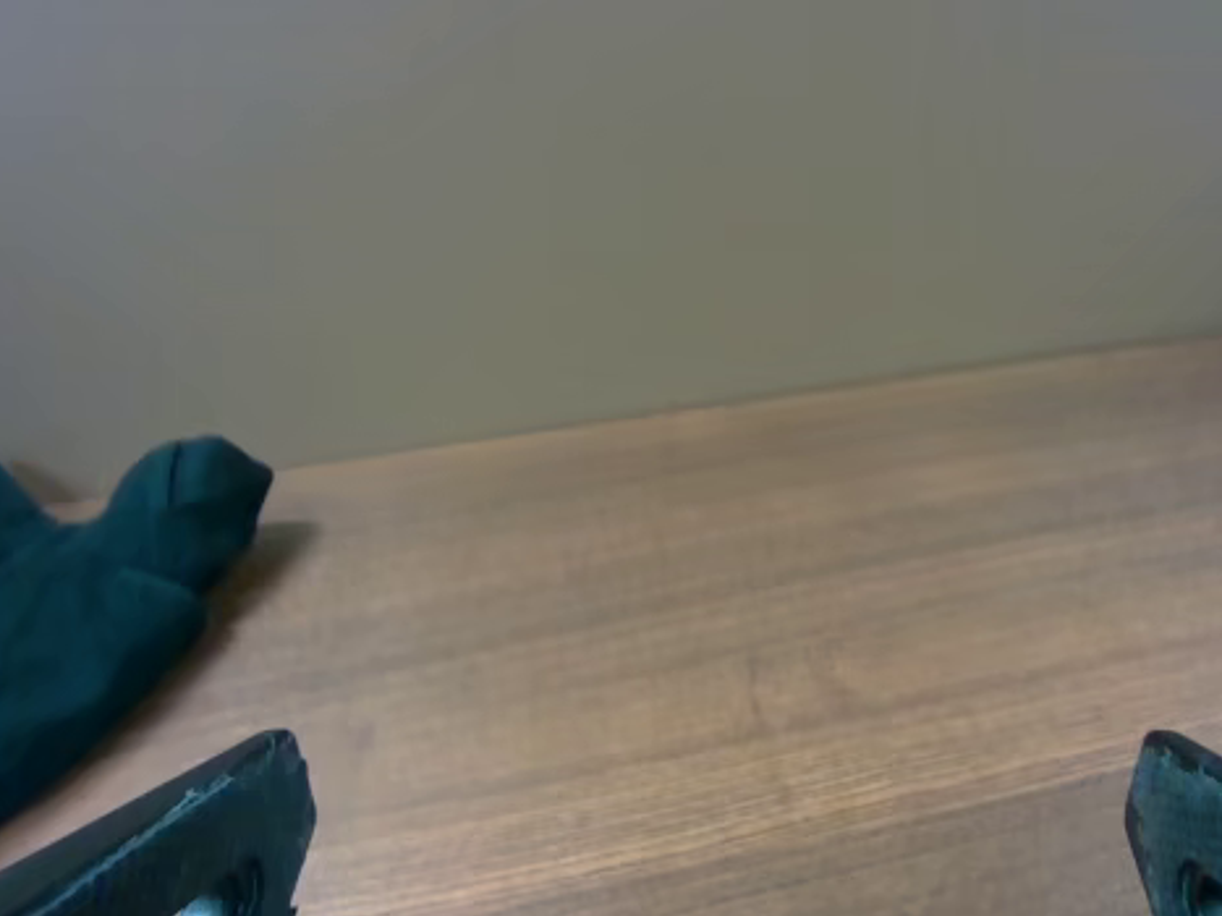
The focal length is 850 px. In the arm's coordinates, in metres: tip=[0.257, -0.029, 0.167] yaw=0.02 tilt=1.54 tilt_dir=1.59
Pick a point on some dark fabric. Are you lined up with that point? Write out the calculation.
Dark fabric: at (48, 613)
Where the gripper would land if lowered vertically: below the picture
Error right in the picture ≈ -0.308 m
Error up in the picture ≈ 0.231 m
Picture right, in the arm's axes = (cos(yaw), sin(yaw)) = (cos(0.02), sin(0.02)) = (1.000, 0.020)
Picture up, in the arm's axes = (-sin(yaw), cos(yaw)) = (-0.020, 1.000)
Move = error right * picture right + error up * picture up = -0.308 * (1.000, 0.020) + 0.231 * (-0.020, 1.000) = (-0.313, 0.225) m
Goal = tip + move = (0.257, -0.029) + (-0.313, 0.225) = (-0.056, 0.196) m
Length of the move = sqrt((-0.313)^2 + 0.225^2) = 0.385 m
Lined up (within 0.02 m)? 0.385 >= 0.02, so no
